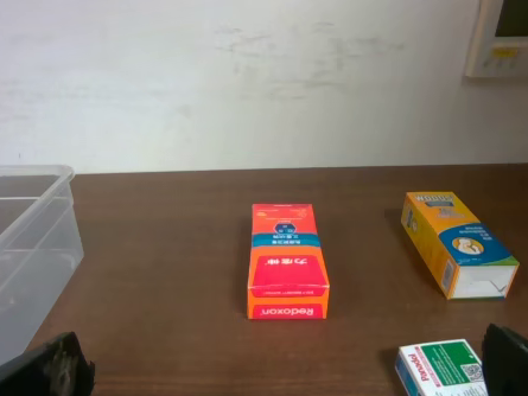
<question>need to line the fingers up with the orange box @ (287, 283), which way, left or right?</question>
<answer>right</answer>
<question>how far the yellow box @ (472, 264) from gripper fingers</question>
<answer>302 mm</answer>
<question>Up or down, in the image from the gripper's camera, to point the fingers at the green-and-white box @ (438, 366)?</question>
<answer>down</answer>
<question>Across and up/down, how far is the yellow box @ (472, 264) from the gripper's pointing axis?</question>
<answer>right: 179 mm, down: 111 mm</answer>
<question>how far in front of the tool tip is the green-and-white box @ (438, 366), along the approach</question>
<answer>125 mm</answer>
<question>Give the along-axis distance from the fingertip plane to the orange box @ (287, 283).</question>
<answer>196 mm</answer>
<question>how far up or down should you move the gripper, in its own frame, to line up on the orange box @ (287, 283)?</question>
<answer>down: 117 mm</answer>
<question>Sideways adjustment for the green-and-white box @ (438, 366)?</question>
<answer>right: 117 mm</answer>
